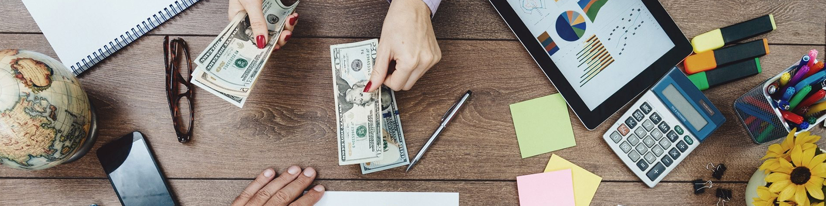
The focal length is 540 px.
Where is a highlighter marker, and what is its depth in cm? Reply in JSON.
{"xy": [725, 56], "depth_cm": 69.9}
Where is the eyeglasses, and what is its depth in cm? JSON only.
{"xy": [176, 86], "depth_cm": 70.8}
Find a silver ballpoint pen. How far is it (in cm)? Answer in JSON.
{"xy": [440, 127], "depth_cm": 70.5}
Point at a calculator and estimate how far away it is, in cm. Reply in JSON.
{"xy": [663, 127], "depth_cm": 69.2}
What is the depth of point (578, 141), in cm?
71.7
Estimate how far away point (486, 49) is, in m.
0.72
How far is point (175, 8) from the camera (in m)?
0.71
